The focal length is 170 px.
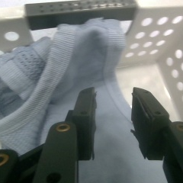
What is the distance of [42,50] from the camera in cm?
11.4

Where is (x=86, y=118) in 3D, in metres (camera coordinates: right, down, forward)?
(-0.002, 0.012, 0.074)

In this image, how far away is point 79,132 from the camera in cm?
7.5

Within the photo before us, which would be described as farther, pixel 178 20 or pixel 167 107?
pixel 167 107

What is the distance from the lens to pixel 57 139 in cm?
6.4

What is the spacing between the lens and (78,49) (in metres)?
0.113

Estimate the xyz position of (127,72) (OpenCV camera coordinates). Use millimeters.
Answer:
(41, -22, 191)

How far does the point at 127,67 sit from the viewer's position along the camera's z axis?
193 mm

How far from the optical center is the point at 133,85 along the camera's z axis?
188mm

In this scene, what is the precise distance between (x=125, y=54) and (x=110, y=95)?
47 mm

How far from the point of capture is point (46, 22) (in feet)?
0.370

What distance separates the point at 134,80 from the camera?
19.0cm

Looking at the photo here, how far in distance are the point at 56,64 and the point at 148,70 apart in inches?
4.98

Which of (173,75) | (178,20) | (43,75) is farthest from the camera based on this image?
(173,75)

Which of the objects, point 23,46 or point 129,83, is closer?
point 23,46

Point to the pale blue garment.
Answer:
[62,87]

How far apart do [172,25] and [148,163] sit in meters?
0.131
